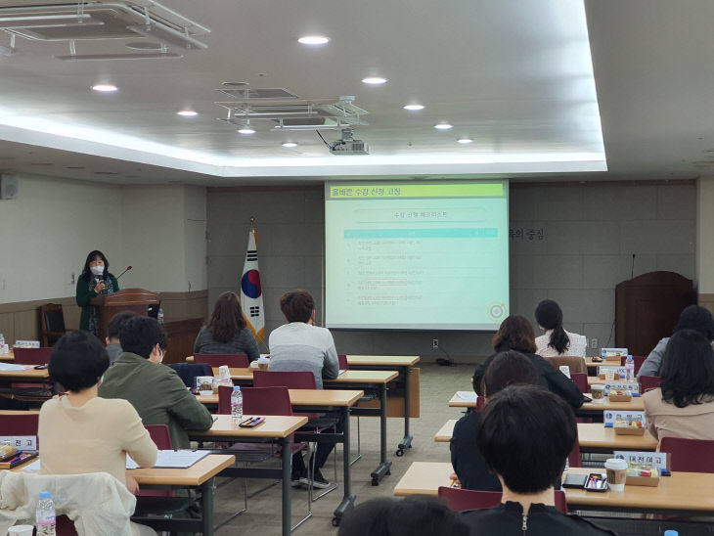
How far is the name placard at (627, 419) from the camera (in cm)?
436.3
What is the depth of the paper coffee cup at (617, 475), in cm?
331.2
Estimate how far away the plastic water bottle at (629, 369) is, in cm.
611.9
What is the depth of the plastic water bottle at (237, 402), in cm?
464.8
